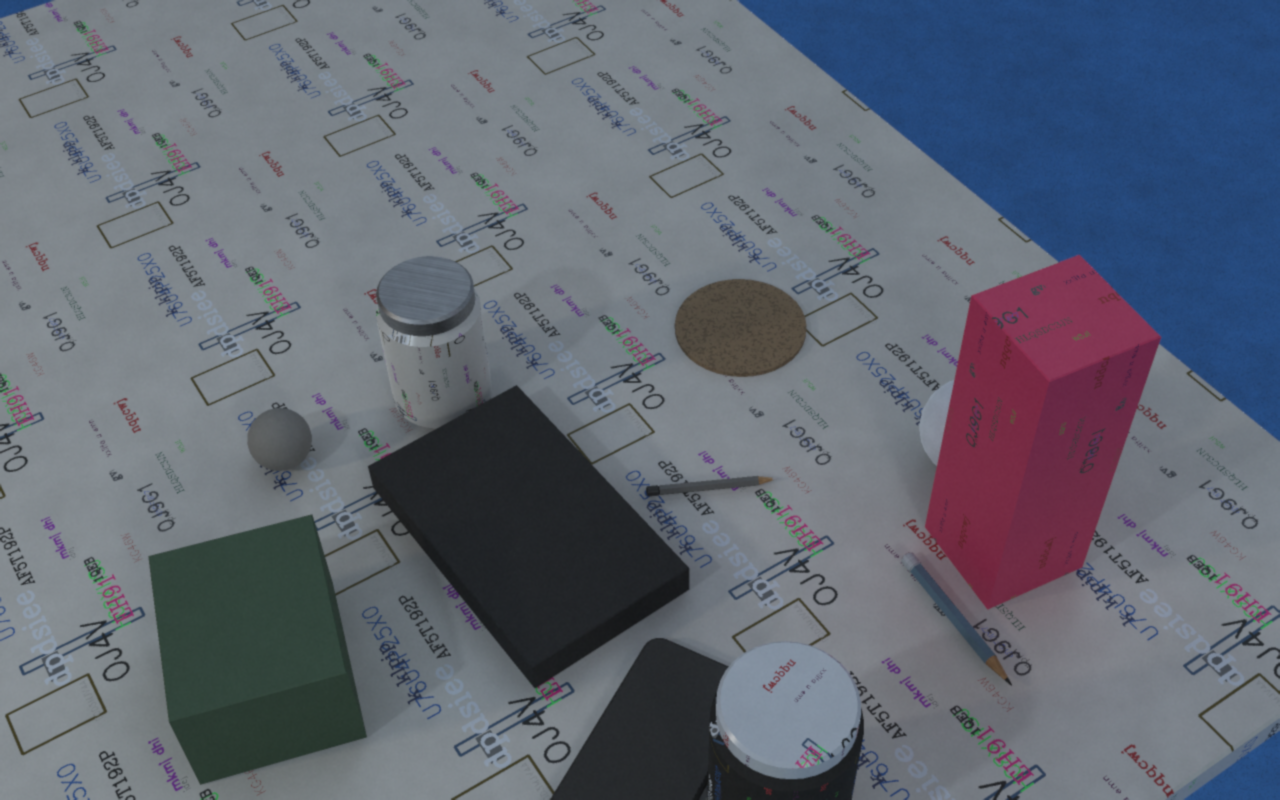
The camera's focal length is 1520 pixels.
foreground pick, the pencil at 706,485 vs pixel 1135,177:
the pencil at 706,485
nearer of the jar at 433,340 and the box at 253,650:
the box
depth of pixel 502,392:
1.082m
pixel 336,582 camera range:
0.976m
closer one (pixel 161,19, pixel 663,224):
pixel 663,224
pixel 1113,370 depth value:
0.814m
